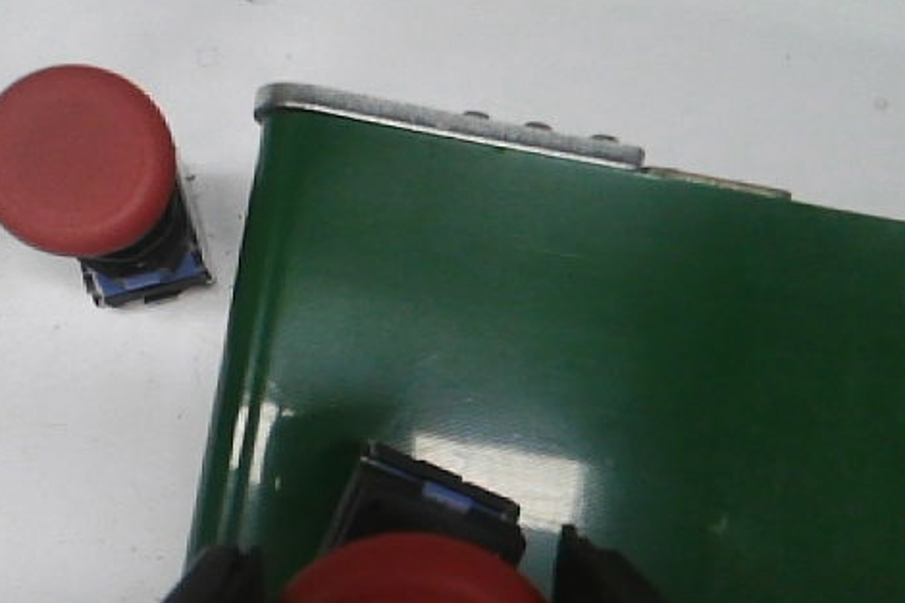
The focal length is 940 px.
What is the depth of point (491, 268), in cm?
19.5
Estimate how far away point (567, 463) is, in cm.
19.5
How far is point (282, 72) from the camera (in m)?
0.266
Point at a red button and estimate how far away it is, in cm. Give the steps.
Position in the image: (74, 153)
Endpoints: (75, 66), (75, 255)
Size in pixels = 255 - 66 = 189 px
True size ≈ 3.7 cm
Depth = focal length × true size / size in pixels = 940 × 3.7 / 189 = 18.4 cm
